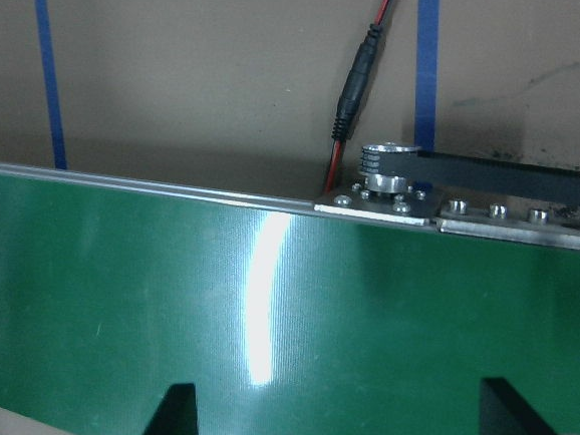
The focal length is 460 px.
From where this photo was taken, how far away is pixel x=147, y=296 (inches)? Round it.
9 in
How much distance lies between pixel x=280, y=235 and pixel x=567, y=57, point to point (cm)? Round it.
16 cm
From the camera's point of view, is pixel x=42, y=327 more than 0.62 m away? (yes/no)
No
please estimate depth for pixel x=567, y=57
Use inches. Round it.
8 in
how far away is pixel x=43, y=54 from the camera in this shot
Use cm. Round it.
31 cm
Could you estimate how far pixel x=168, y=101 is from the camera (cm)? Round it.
29 cm
